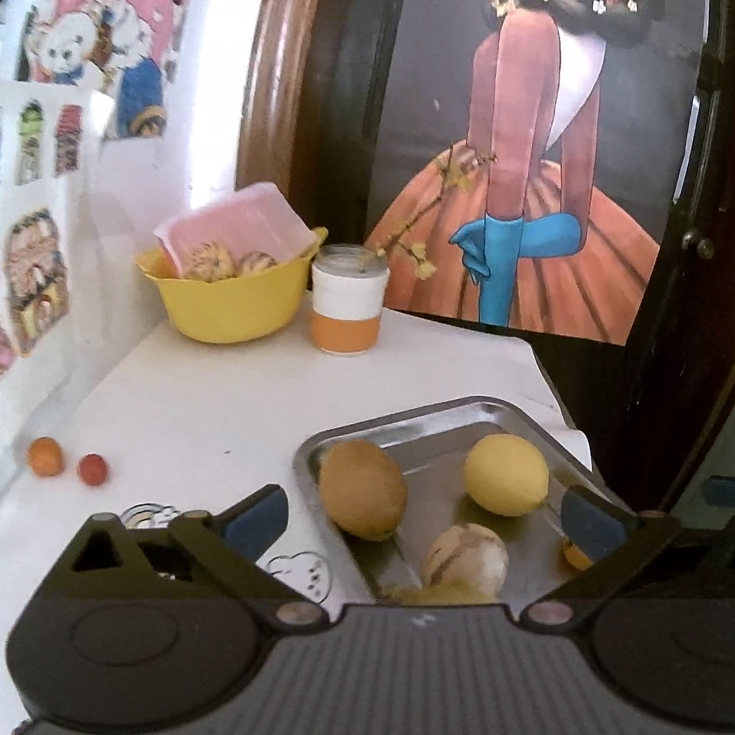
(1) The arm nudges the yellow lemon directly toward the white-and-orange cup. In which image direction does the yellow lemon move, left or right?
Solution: left
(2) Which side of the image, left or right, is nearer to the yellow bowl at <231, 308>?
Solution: left
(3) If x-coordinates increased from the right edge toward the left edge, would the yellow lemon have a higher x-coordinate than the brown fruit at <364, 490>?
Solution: no
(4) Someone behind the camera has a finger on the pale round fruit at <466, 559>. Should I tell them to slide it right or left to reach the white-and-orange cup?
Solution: left
